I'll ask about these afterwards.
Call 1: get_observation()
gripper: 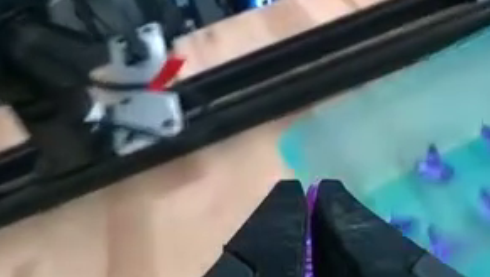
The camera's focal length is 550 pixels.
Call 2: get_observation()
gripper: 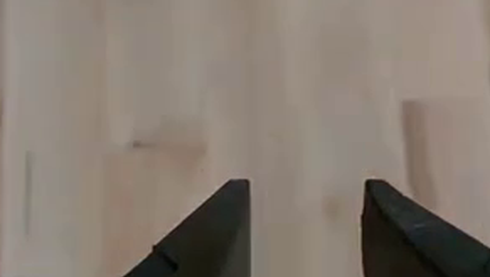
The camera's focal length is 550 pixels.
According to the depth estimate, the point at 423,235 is 81 mm from the camera.
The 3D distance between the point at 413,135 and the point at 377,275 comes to 159 mm.
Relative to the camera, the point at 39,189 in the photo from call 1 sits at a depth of 412 mm.
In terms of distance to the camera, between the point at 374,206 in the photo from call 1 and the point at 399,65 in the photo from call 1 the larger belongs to the point at 399,65 in the photo from call 1.
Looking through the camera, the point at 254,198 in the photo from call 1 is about 363 mm away.
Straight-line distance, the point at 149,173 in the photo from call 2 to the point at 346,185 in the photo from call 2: 86 mm.
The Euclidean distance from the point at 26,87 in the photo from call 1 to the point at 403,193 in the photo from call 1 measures 249 mm.
